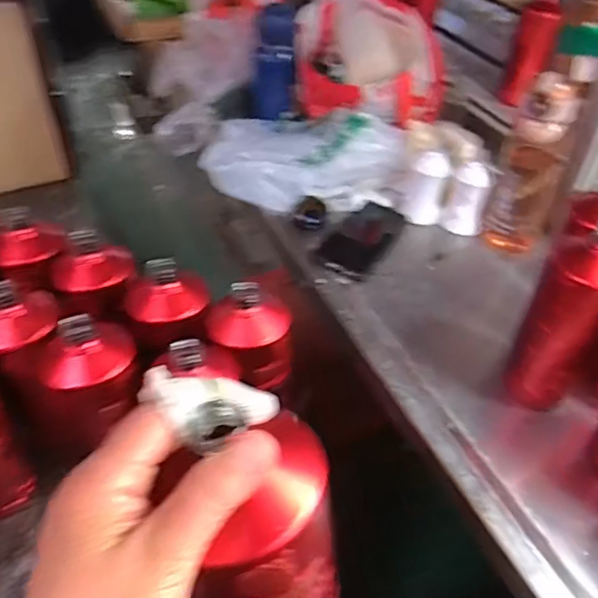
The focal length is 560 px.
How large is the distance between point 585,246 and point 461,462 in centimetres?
23.4

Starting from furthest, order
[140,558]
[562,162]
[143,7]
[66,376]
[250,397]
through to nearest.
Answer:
[143,7] > [562,162] > [66,376] > [250,397] > [140,558]

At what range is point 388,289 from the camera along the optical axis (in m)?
0.719

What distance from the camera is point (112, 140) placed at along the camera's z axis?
256.4 centimetres

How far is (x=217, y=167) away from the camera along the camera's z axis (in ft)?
2.828

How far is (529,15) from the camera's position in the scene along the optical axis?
3.218 ft

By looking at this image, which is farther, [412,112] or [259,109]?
[259,109]

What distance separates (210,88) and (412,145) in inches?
15.12

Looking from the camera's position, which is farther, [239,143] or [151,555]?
[239,143]

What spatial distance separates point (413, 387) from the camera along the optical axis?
596mm

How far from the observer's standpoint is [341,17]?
0.933m

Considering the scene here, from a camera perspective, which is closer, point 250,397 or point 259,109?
point 250,397

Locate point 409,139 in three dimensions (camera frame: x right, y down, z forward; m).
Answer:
(0.172, -0.246, 0.849)

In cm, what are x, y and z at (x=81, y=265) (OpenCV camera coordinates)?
(-24.0, -3.8, 65.0)

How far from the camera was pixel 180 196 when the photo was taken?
6.729ft

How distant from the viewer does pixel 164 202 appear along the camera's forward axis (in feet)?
6.944

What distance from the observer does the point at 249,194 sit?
844mm

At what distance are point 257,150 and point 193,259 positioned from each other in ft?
4.163

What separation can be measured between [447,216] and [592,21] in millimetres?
308

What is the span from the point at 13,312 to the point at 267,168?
0.420 m

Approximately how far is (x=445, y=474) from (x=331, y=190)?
0.461 m

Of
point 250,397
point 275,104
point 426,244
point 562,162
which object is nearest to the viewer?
point 250,397

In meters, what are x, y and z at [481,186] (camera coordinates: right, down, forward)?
(0.260, -0.159, 0.771)
